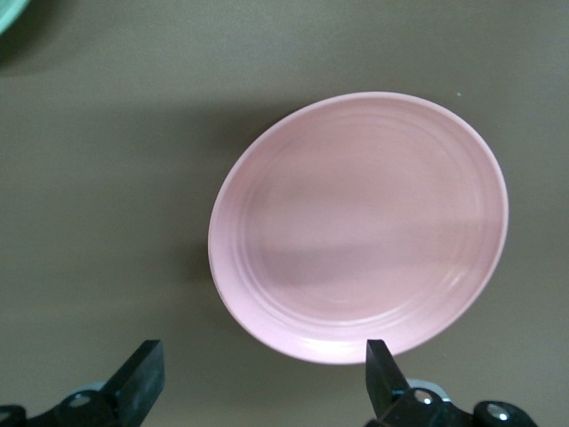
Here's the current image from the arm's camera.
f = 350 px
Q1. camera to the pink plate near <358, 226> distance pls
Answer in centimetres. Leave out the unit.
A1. 24.6

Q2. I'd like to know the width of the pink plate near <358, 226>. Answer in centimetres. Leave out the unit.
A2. 19.4

